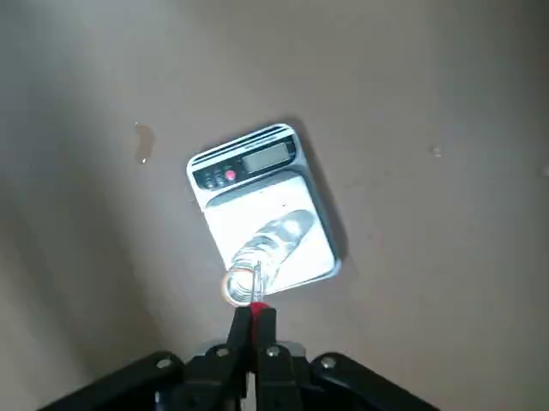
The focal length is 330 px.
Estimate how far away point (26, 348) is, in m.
0.563
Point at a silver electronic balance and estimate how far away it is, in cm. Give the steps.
Position in the image: (250, 180)
Edges: (212, 234), (316, 195)
Span in pixels = √((316 - 212)² + (234 - 195)²) = 111 px
Actual span ≈ 14.1 cm
Distance = focal length × actual span / span in pixels = 330 × 14.1 / 111 = 41.9 cm
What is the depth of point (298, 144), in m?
0.399
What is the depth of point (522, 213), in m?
0.394
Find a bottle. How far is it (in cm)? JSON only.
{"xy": [256, 265], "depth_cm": 32.2}
